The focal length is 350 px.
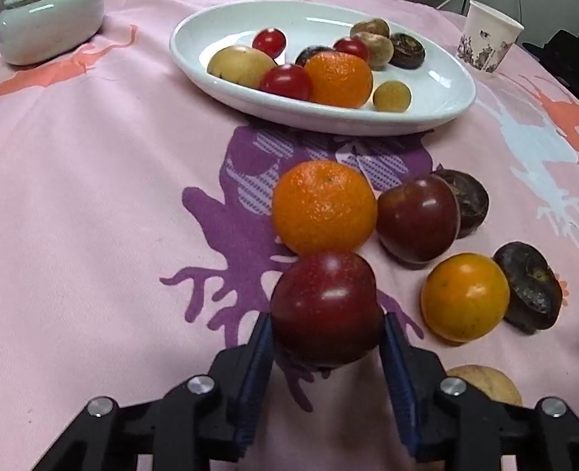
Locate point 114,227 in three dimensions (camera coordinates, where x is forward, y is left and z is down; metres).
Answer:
(0.151, 0.084, -0.004)

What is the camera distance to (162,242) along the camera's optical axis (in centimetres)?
14.9

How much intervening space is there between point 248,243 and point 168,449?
0.105 metres

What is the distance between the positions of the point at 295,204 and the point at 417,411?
87mm

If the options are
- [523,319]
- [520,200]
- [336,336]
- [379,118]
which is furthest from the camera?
[520,200]

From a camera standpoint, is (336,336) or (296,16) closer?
(336,336)

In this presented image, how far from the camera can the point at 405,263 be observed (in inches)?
6.19

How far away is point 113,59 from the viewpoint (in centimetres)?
25.3

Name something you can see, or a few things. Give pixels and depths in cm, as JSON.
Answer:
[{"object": "dark red plum", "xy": [326, 307], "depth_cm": 10.2}, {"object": "round table", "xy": [46, 213], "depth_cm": 14.9}]

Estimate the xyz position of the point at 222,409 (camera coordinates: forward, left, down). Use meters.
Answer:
(0.076, 0.017, 0.042)

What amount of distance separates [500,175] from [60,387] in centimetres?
28.8

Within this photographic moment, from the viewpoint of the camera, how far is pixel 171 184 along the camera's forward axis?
0.558ft

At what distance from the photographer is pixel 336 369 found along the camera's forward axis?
0.124 meters

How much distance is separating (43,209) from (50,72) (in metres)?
0.191

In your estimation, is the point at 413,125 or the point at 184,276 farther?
the point at 413,125

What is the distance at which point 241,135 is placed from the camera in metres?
0.194

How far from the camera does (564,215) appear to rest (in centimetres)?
19.9

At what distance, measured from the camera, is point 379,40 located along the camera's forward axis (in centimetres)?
26.1
